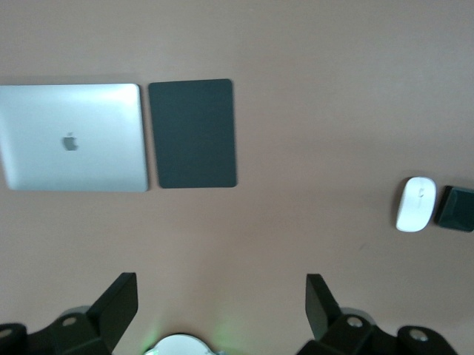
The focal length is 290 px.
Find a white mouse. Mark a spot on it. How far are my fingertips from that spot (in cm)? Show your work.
Where the fingertips would meet: at (221, 289), depth ≈ 16.4 cm
White mouse: at (418, 196), depth ≈ 54.4 cm
Ahead = object depth - fingertip depth = 54.4 - 16.4 = 38.0 cm
Right of the fingertips ≈ 35.3 cm
Down from the fingertips ≈ -3.2 cm
Total distance = √(ahead² + right² + down²) = √(38.0² + 35.3² + (-3.2)²) = 52.0 cm
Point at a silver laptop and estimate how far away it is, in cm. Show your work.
Position in the image: (71, 137)
Edges: (74, 85), (74, 190)
Apparent size = 190 - 85 = 105 px
Real size ≈ 21.1 cm
Depth = focal length × real size / apparent size = 290 × 21.1 / 105 = 58.3 cm
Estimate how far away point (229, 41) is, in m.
0.513
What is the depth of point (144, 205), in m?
0.605
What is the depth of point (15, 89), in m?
0.547
